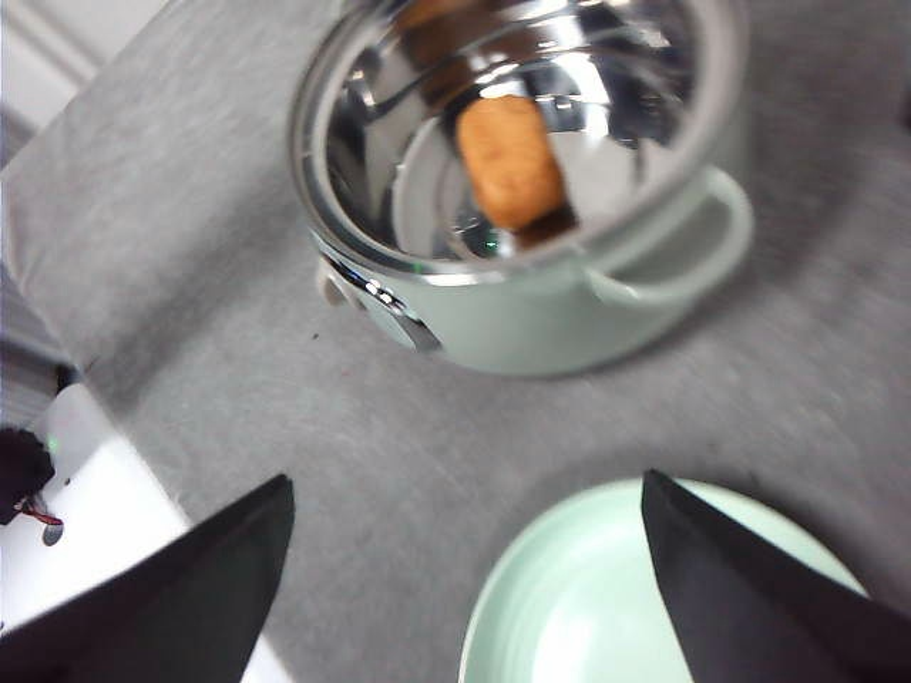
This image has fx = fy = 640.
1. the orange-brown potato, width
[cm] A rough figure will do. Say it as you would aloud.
Five centimetres
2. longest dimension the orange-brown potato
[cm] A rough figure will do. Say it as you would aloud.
Eight centimetres
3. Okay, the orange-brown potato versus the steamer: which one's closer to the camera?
The steamer
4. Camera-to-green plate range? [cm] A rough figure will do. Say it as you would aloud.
Thirty-three centimetres
